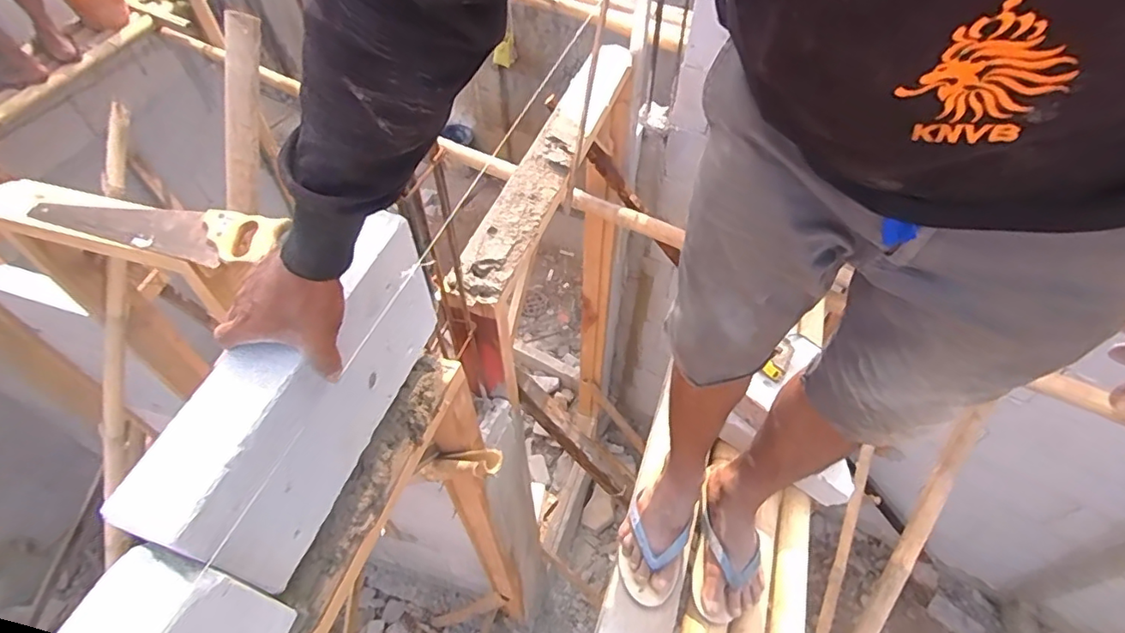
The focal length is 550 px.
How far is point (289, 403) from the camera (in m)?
0.543
